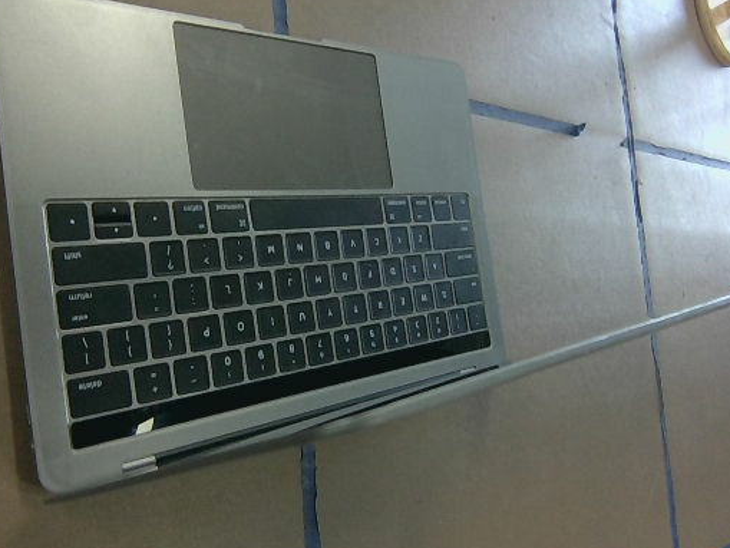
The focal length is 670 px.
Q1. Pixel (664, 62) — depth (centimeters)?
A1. About 70.9 cm

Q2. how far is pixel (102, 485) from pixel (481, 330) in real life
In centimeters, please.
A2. About 26.1 cm

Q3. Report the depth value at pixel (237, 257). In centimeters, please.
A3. About 33.9 cm

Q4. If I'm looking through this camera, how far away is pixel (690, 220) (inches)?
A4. About 27.7 in

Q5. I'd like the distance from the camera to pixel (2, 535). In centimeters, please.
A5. About 26.4 cm

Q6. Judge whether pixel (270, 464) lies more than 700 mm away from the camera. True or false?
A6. False

